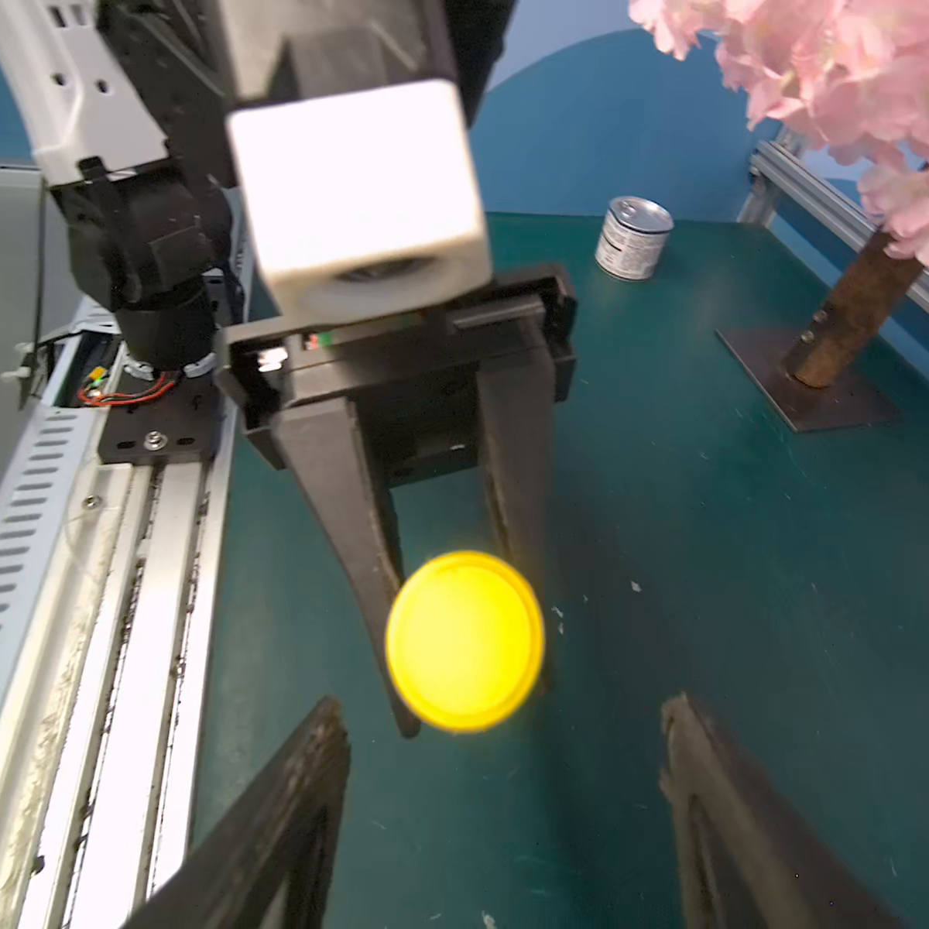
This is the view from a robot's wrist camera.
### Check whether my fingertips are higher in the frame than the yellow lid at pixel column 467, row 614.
No.

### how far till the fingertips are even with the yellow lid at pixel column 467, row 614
Still 0.018 metres.

